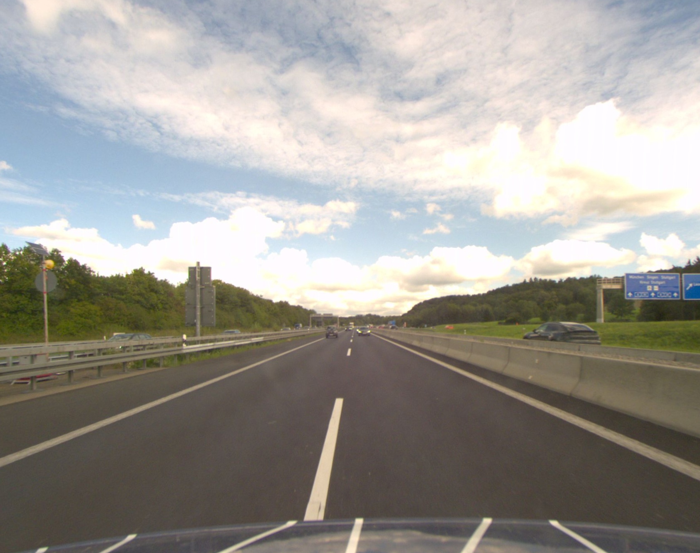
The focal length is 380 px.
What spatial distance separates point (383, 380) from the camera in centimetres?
1096

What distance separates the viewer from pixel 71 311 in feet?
170

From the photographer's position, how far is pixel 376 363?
51.6 feet

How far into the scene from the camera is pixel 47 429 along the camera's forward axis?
6.52m

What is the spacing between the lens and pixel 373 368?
14.4 m

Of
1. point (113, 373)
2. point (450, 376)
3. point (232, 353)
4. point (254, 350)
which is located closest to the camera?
point (450, 376)

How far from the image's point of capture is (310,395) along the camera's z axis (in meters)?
8.97

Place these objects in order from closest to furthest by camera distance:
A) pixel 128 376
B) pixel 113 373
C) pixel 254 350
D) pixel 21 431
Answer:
pixel 21 431 < pixel 128 376 < pixel 113 373 < pixel 254 350

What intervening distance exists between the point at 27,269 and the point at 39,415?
175ft

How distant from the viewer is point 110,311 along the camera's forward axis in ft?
193

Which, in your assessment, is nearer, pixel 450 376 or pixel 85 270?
pixel 450 376

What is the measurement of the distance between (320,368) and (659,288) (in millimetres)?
64596

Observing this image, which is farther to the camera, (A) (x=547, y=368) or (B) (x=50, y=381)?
(B) (x=50, y=381)

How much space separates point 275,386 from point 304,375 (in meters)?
2.10

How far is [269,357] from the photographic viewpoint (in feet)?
67.7

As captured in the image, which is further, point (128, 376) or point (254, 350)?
point (254, 350)

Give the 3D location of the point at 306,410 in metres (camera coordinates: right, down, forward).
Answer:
(-0.87, 2.69, 7.34)

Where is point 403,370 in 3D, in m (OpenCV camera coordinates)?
(1.95, 3.39, 13.29)

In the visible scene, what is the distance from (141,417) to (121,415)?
651 mm

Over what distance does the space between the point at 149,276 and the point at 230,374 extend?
67.5m

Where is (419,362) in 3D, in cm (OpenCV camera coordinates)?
(301, 370, 1583)

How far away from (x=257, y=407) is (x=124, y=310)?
206ft

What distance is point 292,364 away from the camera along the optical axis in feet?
53.9
